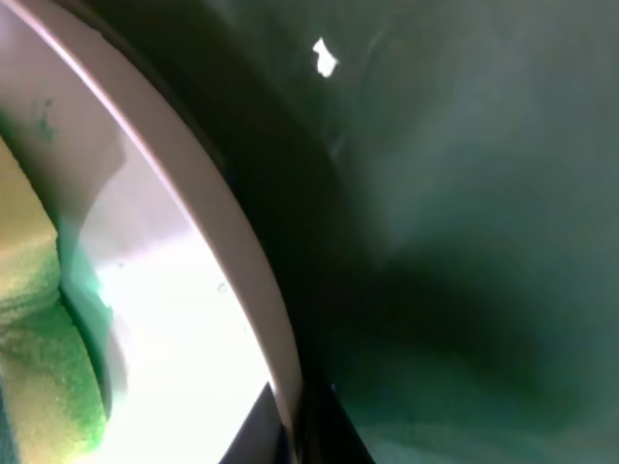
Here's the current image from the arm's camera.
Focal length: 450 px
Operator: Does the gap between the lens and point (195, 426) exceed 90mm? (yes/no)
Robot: yes
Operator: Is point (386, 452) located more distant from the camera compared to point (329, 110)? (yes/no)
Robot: yes
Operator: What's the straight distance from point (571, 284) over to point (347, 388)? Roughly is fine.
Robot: approximately 49mm
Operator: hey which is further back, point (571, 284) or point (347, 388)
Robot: point (347, 388)
